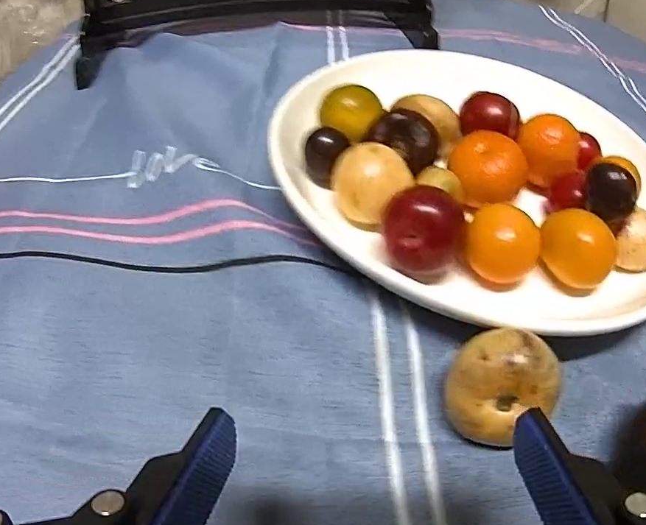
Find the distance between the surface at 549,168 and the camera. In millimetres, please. Close to 233 millimetres.
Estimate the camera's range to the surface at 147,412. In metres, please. The camera is 0.163 metres from the surface at 147,412.
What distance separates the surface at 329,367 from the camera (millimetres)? Roughly 179 millimetres.
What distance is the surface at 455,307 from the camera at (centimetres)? The surface at 455,307 sits about 16.1 centimetres away.
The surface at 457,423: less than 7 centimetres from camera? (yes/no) No
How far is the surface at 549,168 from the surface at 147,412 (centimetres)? roughly 23.9 centimetres
